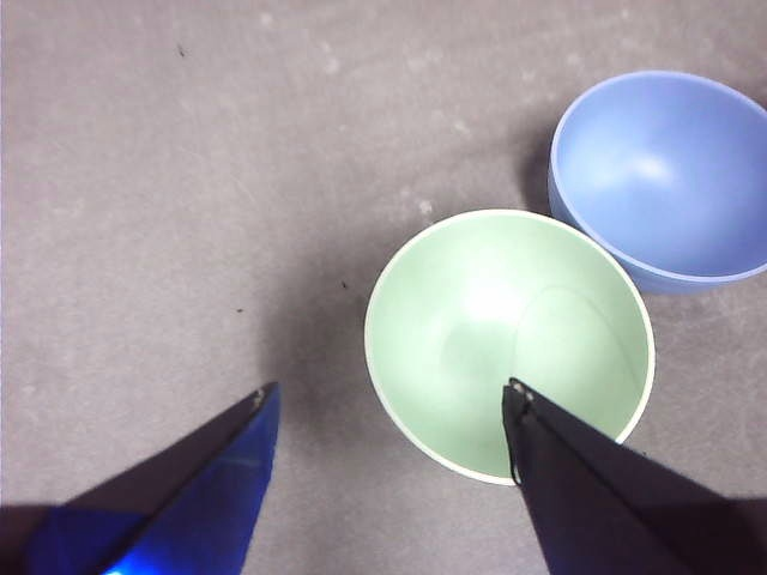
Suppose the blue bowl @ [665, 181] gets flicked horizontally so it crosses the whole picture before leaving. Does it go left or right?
left
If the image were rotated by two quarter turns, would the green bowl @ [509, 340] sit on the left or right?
left
